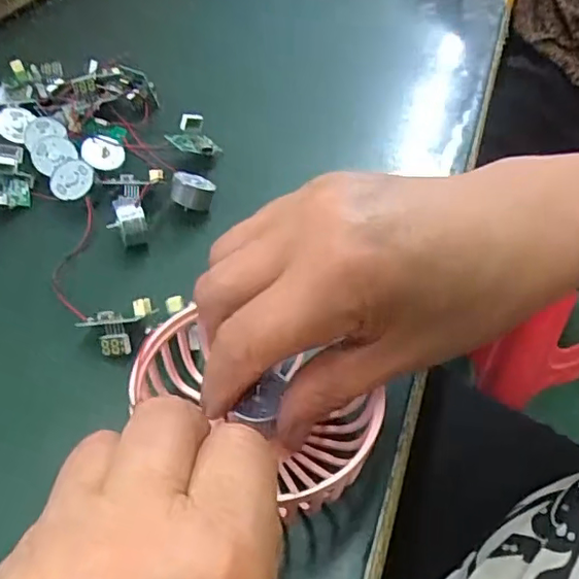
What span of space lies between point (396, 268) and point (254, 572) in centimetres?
9.4

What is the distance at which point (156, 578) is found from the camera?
11.9cm

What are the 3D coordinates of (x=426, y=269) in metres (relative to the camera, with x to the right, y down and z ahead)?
(0.042, -0.006, 0.184)

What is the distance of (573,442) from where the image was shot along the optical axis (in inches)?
19.62

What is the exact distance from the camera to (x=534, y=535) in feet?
0.955

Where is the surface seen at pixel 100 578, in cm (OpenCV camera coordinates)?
(-3.7, 5.7, 11.9)

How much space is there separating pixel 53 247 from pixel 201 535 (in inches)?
8.48

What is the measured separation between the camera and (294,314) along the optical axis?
0.596 ft

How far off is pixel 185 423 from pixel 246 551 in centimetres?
4.1

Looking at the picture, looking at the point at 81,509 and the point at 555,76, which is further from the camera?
the point at 555,76

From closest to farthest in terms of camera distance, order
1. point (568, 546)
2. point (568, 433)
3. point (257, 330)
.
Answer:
point (257, 330) < point (568, 546) < point (568, 433)

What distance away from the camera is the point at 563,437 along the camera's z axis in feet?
1.654

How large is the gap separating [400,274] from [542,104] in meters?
0.643

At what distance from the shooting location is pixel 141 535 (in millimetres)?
125

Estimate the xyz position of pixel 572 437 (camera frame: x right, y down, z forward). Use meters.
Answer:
(0.235, 0.123, 0.498)

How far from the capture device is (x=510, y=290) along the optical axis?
0.201 metres

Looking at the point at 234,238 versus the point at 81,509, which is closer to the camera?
the point at 81,509

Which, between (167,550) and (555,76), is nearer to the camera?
(167,550)

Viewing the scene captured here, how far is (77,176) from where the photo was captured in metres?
0.319

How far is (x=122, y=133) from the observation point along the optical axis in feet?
1.151

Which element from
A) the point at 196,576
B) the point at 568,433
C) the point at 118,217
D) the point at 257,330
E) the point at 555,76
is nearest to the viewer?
the point at 196,576

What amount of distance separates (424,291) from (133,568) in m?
0.112

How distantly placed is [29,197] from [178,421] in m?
0.214
